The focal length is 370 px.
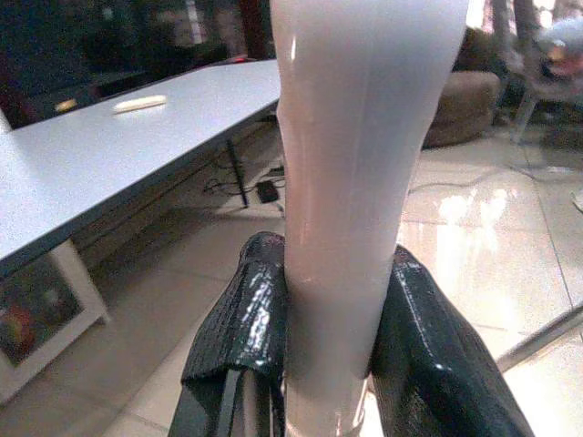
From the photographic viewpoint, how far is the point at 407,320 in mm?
68

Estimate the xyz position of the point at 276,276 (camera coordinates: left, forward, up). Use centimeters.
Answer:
(0.4, 7.2, -1.1)

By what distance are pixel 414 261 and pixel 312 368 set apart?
0.102ft

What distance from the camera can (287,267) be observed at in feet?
0.23

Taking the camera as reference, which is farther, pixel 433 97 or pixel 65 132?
pixel 65 132

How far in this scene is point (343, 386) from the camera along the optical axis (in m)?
0.08

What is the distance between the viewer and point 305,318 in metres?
0.07

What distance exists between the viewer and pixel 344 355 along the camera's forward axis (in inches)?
2.98

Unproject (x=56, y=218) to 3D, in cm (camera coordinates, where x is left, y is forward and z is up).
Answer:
(29.6, 45.7, 0.2)

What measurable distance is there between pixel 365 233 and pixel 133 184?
1.692 ft

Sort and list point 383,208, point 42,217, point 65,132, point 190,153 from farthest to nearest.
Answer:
point 65,132 > point 190,153 > point 42,217 > point 383,208

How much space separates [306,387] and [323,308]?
2.4cm

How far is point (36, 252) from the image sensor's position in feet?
1.38

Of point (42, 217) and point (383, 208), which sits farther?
point (42, 217)

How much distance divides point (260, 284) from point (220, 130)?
2.127 ft

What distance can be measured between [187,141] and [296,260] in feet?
2.05

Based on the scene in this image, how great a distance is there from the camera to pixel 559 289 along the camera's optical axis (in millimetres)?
1060

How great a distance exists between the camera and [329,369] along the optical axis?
7.7 centimetres

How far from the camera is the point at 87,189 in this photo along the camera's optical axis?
1.709 feet

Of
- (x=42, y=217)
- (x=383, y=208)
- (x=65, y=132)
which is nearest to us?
(x=383, y=208)

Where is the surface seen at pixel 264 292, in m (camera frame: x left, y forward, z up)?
(0.006, 0.067, -0.013)

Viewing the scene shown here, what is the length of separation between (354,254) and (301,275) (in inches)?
0.44

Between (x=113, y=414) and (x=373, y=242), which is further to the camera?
(x=113, y=414)
